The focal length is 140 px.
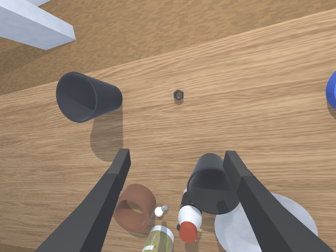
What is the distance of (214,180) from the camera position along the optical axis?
1.004 ft

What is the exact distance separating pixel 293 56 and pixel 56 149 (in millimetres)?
597

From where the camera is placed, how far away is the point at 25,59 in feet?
5.13

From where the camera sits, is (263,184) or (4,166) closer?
(263,184)

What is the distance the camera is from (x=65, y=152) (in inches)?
16.29

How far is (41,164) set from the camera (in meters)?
0.45

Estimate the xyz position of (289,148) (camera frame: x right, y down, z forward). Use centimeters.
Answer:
(22.9, 4.2, 27.2)

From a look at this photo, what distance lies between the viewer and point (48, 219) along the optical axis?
1.611 ft

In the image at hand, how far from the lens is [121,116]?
1.140 feet

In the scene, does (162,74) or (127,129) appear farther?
(127,129)

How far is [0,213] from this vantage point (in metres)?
0.56

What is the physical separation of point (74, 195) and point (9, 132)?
0.949ft

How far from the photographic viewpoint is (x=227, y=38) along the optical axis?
263mm

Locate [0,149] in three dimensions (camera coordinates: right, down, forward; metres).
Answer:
(-0.562, 0.080, 0.483)

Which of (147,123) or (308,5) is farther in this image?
(308,5)

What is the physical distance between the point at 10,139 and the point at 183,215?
0.58 m

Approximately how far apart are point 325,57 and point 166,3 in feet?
4.12
